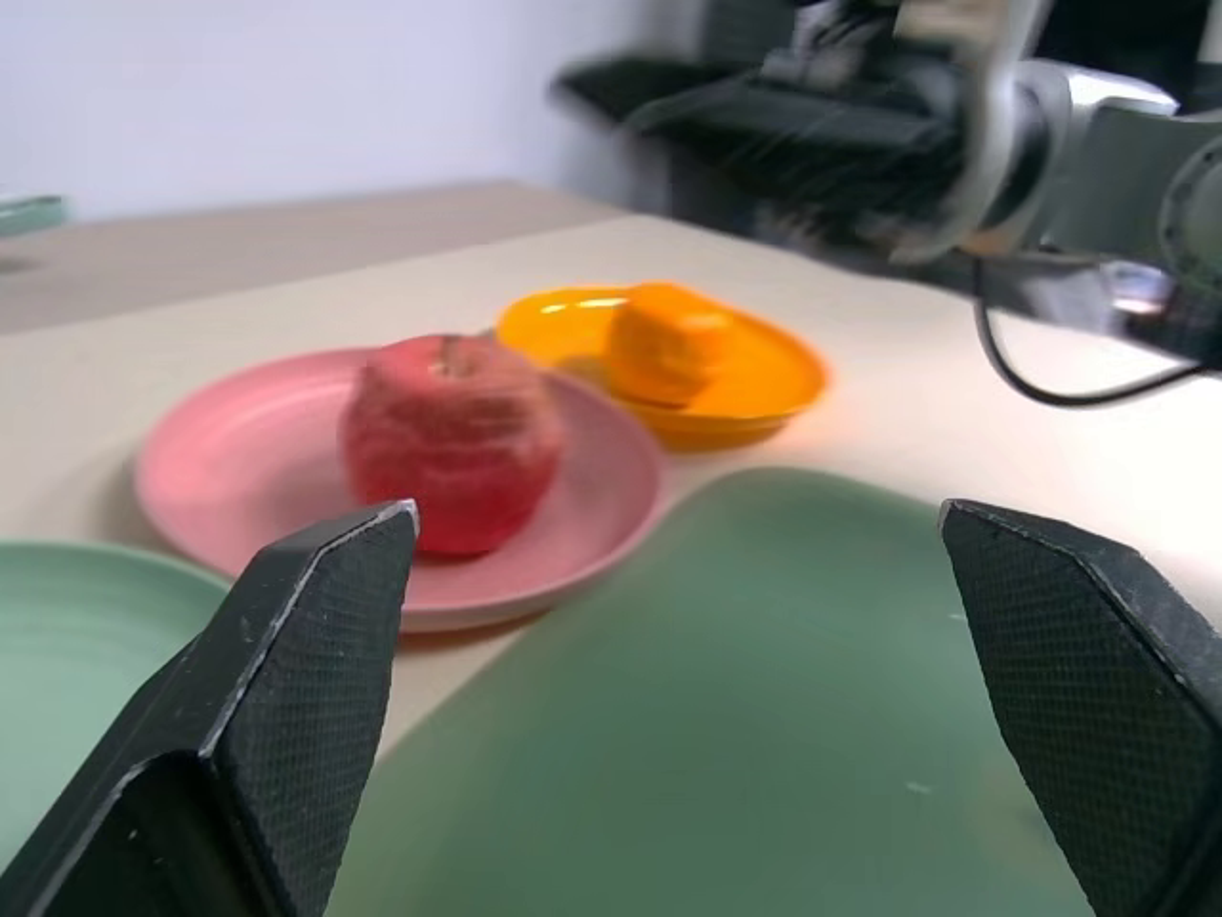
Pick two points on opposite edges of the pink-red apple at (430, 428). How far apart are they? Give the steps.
Physical size ~ 7.3 cm
Opposite edges: (357, 383), (541, 496)
Size in the image = sqrt((541 - 357)**2 + (496 - 383)**2) = 216 px
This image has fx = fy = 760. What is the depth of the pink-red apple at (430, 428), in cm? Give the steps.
Distance from the camera = focal length * physical size / size in the image = 760 * 7.3 / 216 = 25.7 cm
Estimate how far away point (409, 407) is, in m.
0.240
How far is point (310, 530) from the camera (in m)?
0.083
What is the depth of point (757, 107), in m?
0.173
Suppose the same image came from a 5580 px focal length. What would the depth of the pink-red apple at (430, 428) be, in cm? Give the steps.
Distance from the camera = focal length * physical size / size in the image = 5580 * 7.3 / 216 = 188.6 cm
